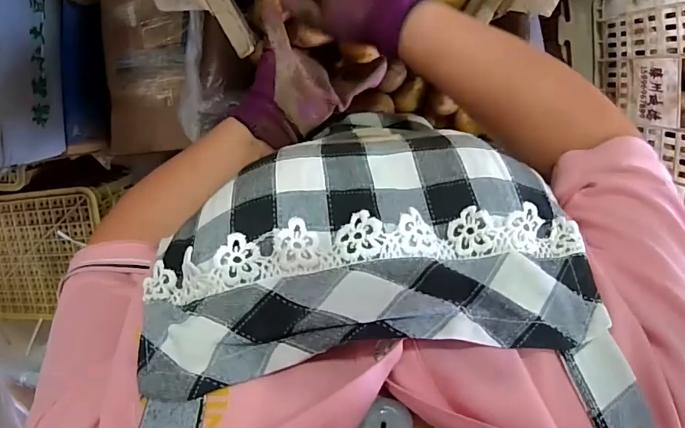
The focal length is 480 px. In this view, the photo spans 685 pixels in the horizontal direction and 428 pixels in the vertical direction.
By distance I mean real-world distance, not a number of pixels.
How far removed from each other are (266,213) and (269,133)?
0.579ft

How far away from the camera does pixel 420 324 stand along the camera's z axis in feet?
0.604

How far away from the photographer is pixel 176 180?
360 millimetres

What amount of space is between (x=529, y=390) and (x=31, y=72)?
880 millimetres

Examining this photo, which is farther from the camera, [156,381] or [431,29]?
[431,29]

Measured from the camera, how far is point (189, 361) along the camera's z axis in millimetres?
192

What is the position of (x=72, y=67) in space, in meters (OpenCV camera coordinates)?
(-0.555, -0.296, 0.830)

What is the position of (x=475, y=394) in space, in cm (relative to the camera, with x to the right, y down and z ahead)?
(5.2, 7.0, 17.0)

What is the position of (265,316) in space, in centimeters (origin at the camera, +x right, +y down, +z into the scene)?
(-3.2, 4.4, 19.8)

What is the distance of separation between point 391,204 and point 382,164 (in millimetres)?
30

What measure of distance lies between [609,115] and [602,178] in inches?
2.59

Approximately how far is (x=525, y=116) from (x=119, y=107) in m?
0.767

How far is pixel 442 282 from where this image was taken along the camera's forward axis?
0.202m

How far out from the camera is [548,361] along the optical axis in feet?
0.600

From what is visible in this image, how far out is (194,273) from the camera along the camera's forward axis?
0.695 feet

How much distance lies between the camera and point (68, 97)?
2.783 feet

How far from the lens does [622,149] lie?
27.9 centimetres

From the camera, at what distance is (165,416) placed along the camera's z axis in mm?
177

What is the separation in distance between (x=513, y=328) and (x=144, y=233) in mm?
265
